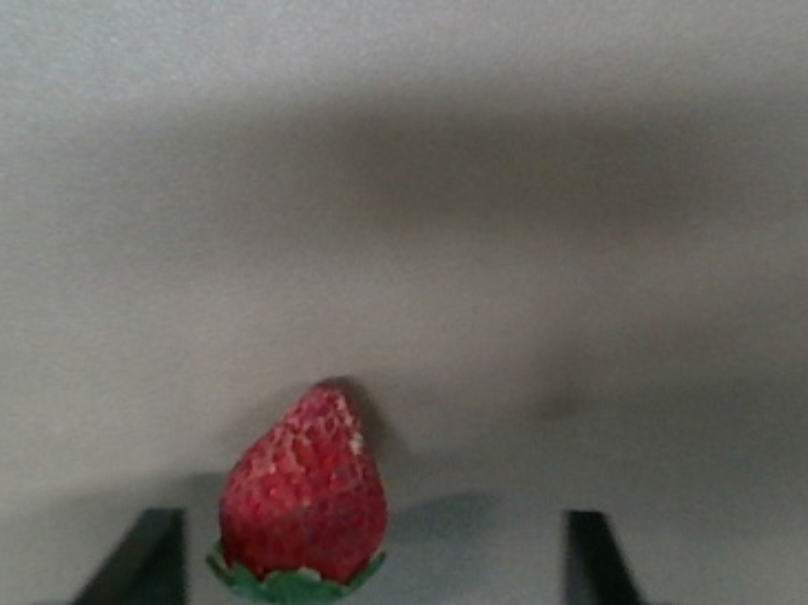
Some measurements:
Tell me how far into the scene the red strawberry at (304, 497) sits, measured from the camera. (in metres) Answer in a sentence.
The distance between the lens and the red strawberry at (304, 497) is 0.143 m.

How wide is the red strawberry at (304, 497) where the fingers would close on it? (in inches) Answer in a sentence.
To grasp the red strawberry at (304, 497), the gripper must open about 1.1 in.

